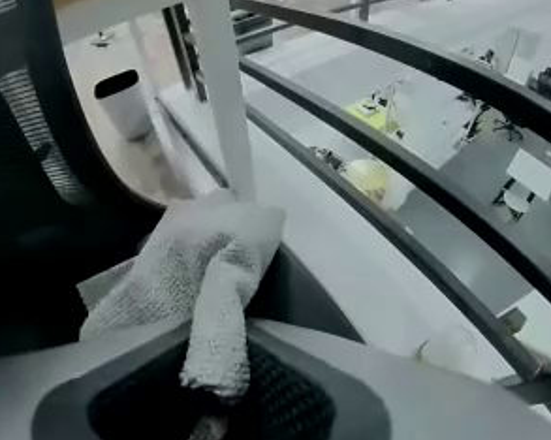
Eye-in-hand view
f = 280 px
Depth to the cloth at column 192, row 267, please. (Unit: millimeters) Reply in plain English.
Close to 122 mm.

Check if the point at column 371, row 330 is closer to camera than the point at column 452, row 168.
Yes

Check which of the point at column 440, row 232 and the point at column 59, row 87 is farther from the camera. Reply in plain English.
The point at column 440, row 232 is further away.

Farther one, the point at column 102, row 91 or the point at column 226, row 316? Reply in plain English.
The point at column 102, row 91 is further.

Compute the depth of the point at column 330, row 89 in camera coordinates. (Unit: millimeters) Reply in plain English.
I'd say 1498 mm.

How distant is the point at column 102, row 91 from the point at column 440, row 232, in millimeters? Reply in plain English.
About 3327 mm apart.

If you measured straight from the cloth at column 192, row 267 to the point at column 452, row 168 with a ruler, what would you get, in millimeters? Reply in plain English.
My estimate is 4523 mm.

